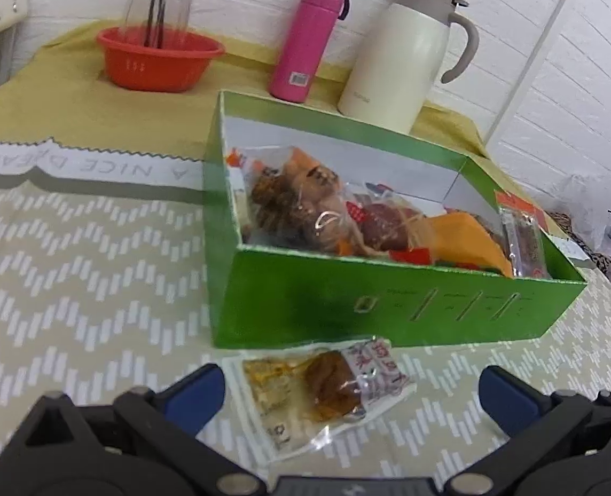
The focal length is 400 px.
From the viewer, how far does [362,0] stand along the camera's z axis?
57.4 centimetres

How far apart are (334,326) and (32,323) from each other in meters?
0.17

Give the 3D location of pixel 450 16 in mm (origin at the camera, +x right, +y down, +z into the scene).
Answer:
(209, -362, 508)

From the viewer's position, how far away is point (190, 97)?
1.529 ft

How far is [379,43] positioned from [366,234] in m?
0.47

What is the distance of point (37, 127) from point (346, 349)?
1.160 feet

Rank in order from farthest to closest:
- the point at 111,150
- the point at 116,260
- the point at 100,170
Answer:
the point at 111,150 > the point at 100,170 > the point at 116,260

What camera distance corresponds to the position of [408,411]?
0.20m

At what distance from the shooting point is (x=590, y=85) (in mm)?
739

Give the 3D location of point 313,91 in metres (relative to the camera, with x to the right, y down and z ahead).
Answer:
(0.009, -0.270, 0.649)

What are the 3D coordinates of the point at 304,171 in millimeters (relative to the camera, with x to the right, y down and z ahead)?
(-1, -38, 194)

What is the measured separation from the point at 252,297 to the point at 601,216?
3.455 feet

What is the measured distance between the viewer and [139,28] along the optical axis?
429mm

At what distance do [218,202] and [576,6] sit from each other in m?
0.89

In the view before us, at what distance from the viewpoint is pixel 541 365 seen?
10.72 inches

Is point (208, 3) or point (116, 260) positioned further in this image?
point (208, 3)

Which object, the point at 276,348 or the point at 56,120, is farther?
the point at 56,120

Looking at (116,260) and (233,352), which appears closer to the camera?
(233,352)

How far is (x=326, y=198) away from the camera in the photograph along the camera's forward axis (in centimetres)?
19.2

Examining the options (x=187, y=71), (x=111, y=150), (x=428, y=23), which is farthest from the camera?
(x=428, y=23)

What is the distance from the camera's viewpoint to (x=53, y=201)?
0.806 feet

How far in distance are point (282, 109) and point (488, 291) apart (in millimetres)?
228

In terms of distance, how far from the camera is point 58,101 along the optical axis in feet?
1.20
